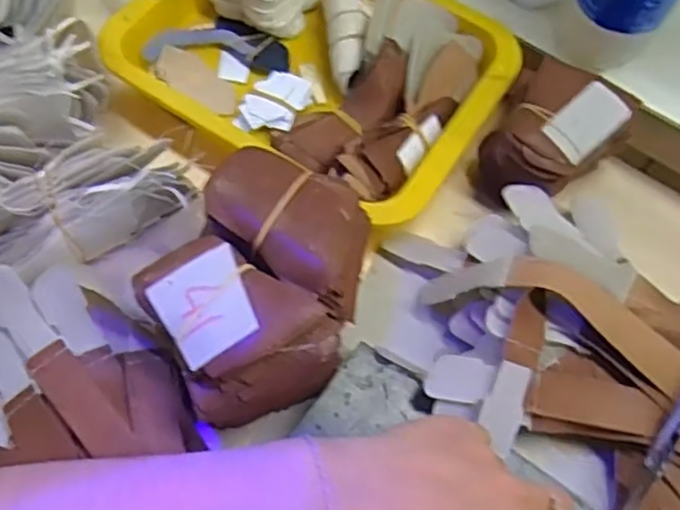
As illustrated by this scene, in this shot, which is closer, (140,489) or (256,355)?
(140,489)

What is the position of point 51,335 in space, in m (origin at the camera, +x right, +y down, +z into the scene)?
(-0.167, 0.046, 0.400)

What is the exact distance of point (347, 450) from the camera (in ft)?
0.94

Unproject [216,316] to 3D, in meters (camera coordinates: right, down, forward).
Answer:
(-0.062, 0.031, 0.354)

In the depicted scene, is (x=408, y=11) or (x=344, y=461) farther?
(x=408, y=11)

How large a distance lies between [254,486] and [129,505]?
0.05m

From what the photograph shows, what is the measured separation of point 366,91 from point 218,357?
23.1 cm

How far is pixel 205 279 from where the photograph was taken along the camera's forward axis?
14.26 inches

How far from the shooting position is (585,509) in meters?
0.39

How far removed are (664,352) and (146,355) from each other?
11.60 inches

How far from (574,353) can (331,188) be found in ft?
0.54

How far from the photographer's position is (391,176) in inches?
18.42

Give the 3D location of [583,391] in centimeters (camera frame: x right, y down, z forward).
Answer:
(13.5, 7.6, 40.8)

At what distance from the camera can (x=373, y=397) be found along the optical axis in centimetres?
41.0

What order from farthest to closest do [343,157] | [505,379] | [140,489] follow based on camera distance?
1. [343,157]
2. [505,379]
3. [140,489]

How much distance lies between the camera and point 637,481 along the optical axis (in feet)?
1.34

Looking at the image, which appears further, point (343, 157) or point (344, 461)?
point (343, 157)

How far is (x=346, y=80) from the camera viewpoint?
50.0 cm

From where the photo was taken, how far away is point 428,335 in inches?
17.80

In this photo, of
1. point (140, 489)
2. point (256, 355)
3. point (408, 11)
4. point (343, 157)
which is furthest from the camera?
point (408, 11)

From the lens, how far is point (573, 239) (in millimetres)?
433

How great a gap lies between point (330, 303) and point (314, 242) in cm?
3.4

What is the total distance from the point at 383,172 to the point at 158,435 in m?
0.21
